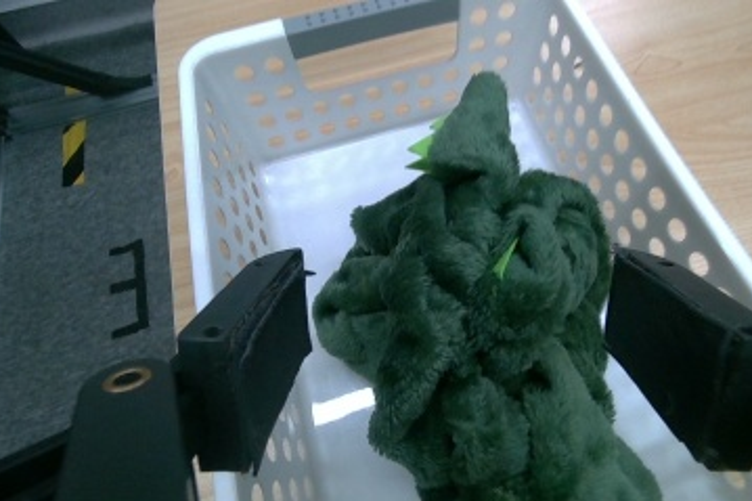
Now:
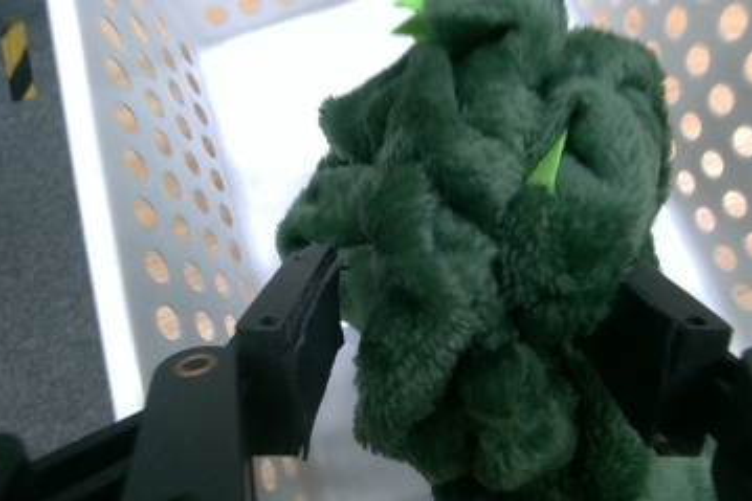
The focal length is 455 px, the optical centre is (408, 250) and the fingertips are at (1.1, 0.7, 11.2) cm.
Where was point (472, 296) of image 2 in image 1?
[449, 338]
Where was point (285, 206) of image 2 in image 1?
[321, 284]
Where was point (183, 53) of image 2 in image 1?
[250, 168]
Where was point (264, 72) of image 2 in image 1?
[307, 183]
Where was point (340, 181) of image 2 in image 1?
[364, 266]
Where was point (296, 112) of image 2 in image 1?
[329, 214]
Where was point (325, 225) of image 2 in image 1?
[352, 297]
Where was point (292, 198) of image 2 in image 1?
[327, 278]
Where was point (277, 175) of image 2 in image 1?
[312, 261]
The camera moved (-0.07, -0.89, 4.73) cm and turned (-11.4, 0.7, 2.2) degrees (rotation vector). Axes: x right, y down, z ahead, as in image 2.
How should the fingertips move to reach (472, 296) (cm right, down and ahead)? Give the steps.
In image 1: (449, 338)
Lens distortion: small
Without the rotation = (449, 338) rotated by (11.4, -0.7, -2.2) degrees = (444, 245)
Parallax in y = 245 - 296 = -51 px
Pixels from centre = 245 - 250 = -5 px
Depth = (focal length × move down - pixels from centre × move ahead) / parallax = (455 × (-0.89) - (-5) × 4.73) / (-51) = (-404.95 - (-23.65)) / (-51) = -381.3 / (-51) = 7.5 cm
Right of the camera = (x - centre x) × depth / focal length = (472 - 408) × 7.5 / 455 = 1.1 cm
Down from the camera = (y - centre y) × depth / focal length = (296 - 250) × 7.5 / 455 = 0.8 cm
Offset = (right, down, depth) - fingertips = (1.1, 0.8, 7.5) - (1.1, 0.7, 11.2) = (0.0, 0.1, -3.7) cm
If I closed now, would that point be between the fingertips? maybe
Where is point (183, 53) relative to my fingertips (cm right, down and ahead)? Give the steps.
In image 1: (250, 168)
Lens distortion: small
Without the rotation = (250, 168) rotated by (11.4, -0.7, -2.2) degrees = (229, 76)
Parallax in x = 229 - 183 = 46 px
Pixels from centre = 229 - 408 = -179 px
Depth = (focal length × move right - pixels from centre × move ahead) / parallax = (455 × (-0.07) - (-179) × 4.73) / 46 = (-31.85 - (-846.67)) / 46 = 814.82 / 46 = 17.7 cm
Right of the camera ≈ -8.9 cm
Down from the camera ≈ -7.7 cm
Offset = (right, down, depth) - fingertips = (-8.9, -7.7, 17.7) - (1.1, 0.7, 11.2) = (-10.0, -8.4, 6.5) cm
If I closed now, would that point be between the fingertips? no
